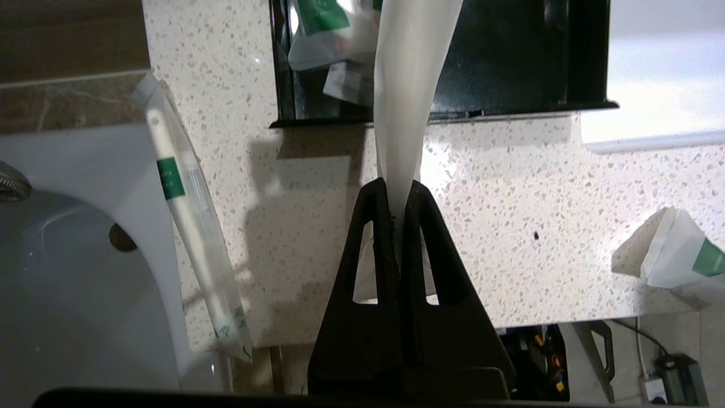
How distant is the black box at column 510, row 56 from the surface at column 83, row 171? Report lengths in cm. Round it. Around 56 centimeters.
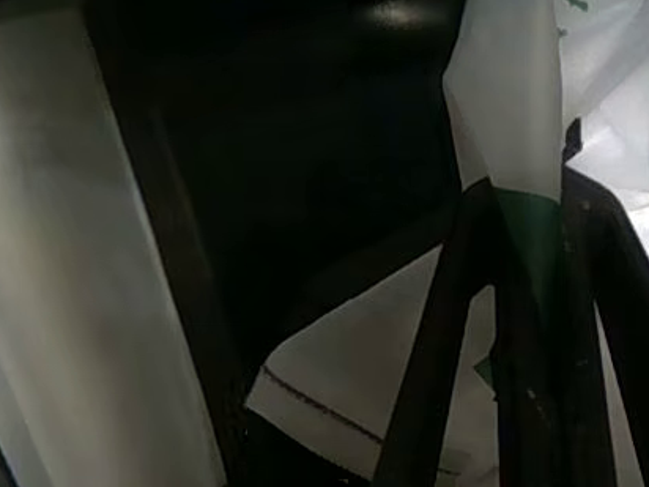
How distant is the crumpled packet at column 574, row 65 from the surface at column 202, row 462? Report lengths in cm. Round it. Around 7 centimeters.
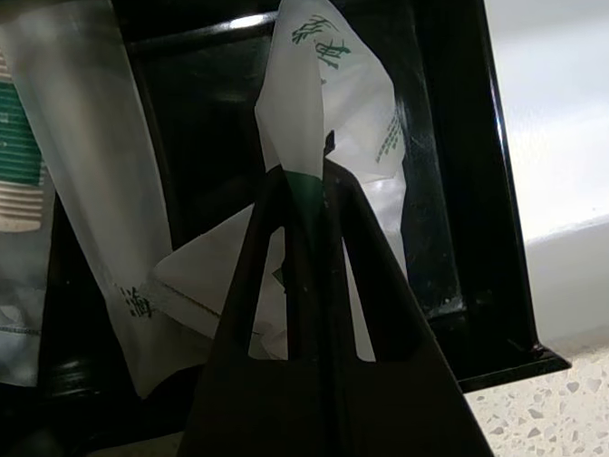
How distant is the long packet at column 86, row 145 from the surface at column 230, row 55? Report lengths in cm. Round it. Around 5 centimeters.
